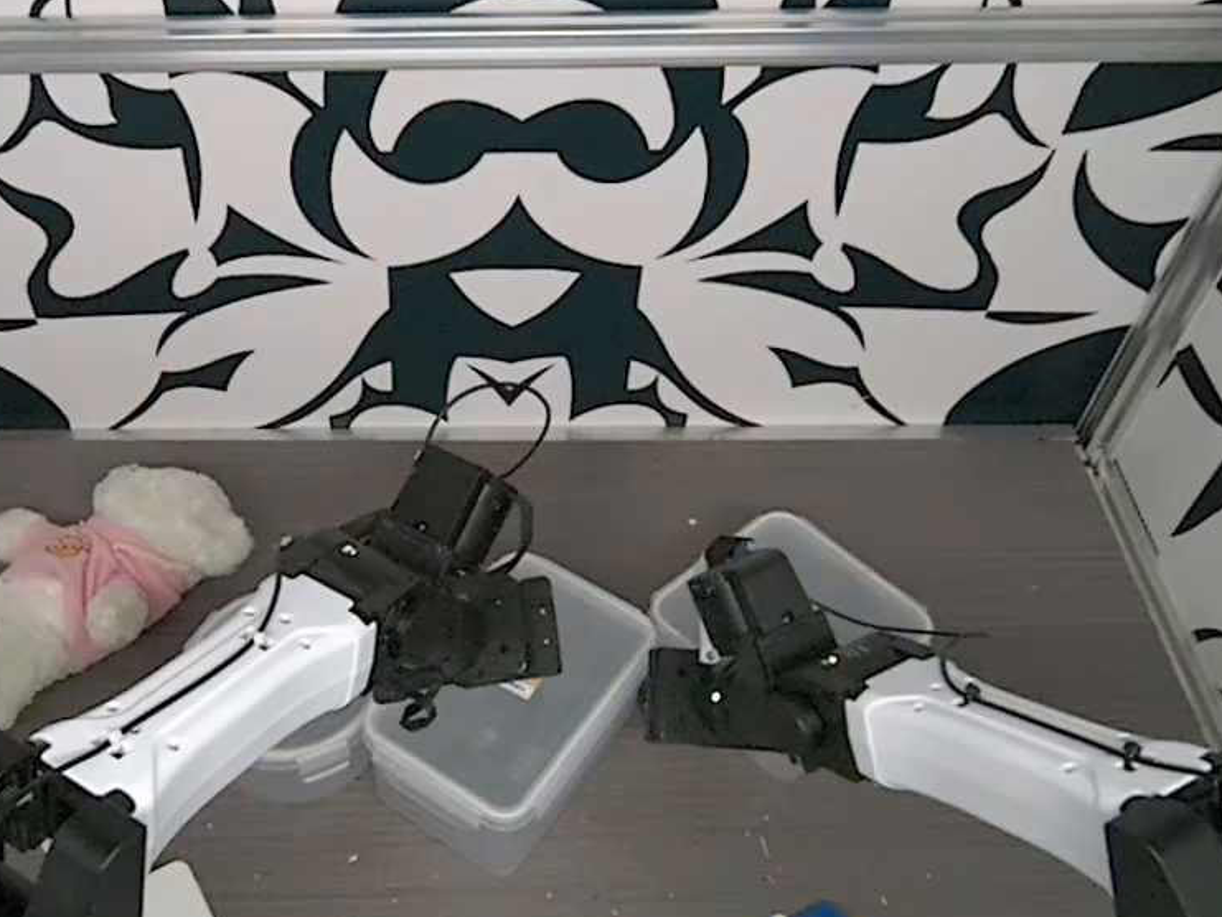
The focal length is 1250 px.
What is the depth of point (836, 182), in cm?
107.1
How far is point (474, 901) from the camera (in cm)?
92.7
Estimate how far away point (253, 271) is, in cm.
111.3
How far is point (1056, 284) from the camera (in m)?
1.140
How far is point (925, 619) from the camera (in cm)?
99.7
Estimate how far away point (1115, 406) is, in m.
1.222
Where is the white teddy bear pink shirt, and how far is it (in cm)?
(43, 594), 100.0 cm
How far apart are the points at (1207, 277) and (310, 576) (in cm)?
90.8
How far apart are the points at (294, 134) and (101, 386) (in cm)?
34.3
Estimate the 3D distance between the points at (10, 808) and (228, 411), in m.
0.756
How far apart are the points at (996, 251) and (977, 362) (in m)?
0.127
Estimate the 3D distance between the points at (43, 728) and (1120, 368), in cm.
108.3
